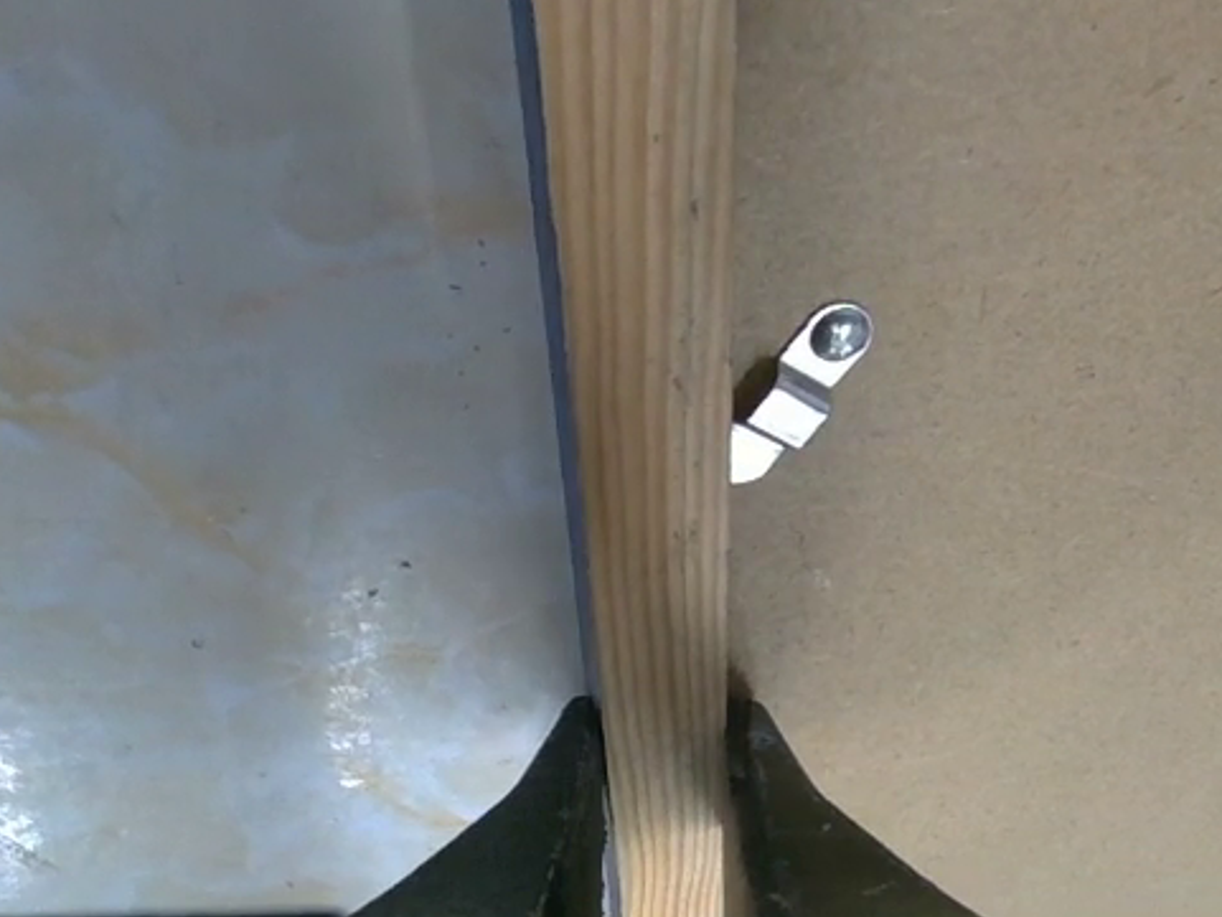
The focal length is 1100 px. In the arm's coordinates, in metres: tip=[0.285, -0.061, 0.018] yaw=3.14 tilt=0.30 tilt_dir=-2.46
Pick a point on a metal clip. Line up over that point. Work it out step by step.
Metal clip: pixel (829, 344)
Where the gripper would land: (671, 729)
Error right in the picture ~ 0.019 m
Error up in the picture ~ 0.053 m
Picture right, in the arm's axes = (cos(yaw), sin(yaw)) = (cos(3.14), sin(3.14)) = (-1.000, 0.002)
Picture up, in the arm's axes = (-sin(yaw), cos(yaw)) = (-0.002, -1.000)
Move = error right * picture right + error up * picture up = 0.019 * (-1.000, 0.002) + 0.053 * (-0.002, -1.000) = (-0.019, -0.053) m
Goal = tip + move = (0.285, -0.061) + (-0.019, -0.053) = (0.266, -0.114) m
Length of the move = sqrt((-0.019)**2 + (-0.053)**2) = 0.056 m
Lined up already (within 0.02 m)? 0.056 >= 0.02, so no
